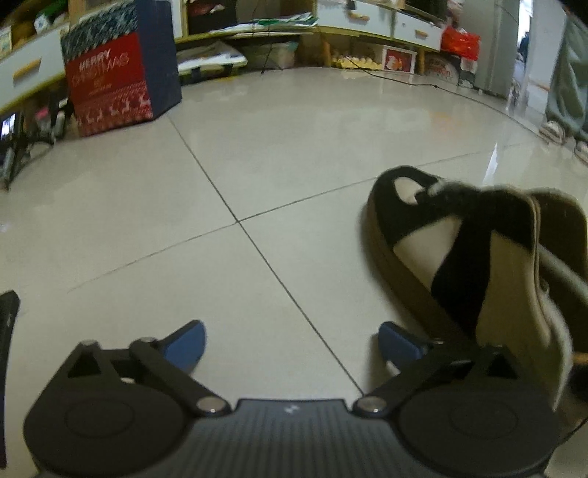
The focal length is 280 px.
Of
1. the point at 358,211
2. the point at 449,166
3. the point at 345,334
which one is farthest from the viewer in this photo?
the point at 449,166

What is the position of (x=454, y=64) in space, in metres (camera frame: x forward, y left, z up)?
(1.239, -1.100, 1.305)

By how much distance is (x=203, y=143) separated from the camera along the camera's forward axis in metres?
0.372

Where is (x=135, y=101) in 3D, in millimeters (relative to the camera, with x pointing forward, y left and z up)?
(454, 333, 341)

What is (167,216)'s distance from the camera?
0.247 metres

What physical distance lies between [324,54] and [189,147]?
1096mm

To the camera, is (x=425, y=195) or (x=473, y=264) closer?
(x=473, y=264)

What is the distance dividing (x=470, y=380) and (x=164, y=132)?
0.536m

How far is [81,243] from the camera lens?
22.2cm

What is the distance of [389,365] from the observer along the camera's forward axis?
14.5cm

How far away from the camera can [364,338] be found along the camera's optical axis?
15.9 cm

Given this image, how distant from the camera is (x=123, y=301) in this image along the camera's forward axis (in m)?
0.176

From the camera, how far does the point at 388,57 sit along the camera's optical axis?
1.157m

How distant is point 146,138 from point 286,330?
0.446 m

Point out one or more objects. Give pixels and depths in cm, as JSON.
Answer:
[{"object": "shoe", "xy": [459, 257], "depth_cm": 11.9}]

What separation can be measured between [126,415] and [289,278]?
14.9cm

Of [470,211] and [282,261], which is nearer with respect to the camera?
[470,211]

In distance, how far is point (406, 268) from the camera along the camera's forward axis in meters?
0.156
